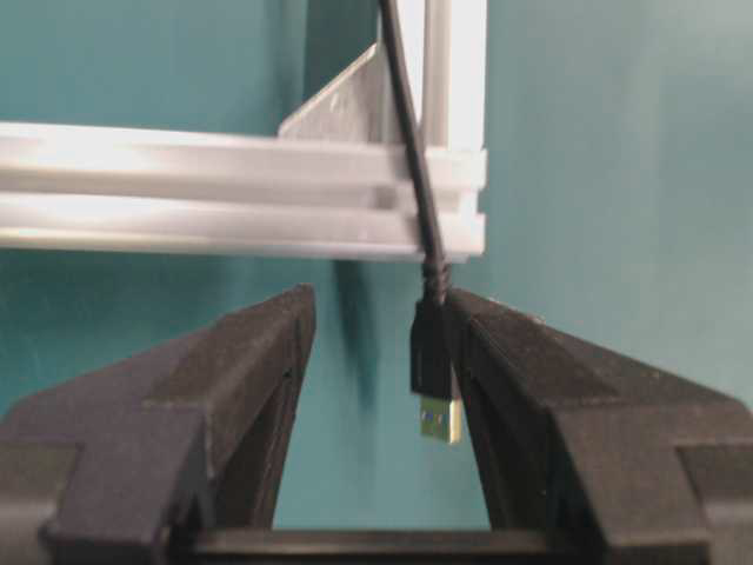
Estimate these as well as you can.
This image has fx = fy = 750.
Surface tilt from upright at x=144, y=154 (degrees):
83
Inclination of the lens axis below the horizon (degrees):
82
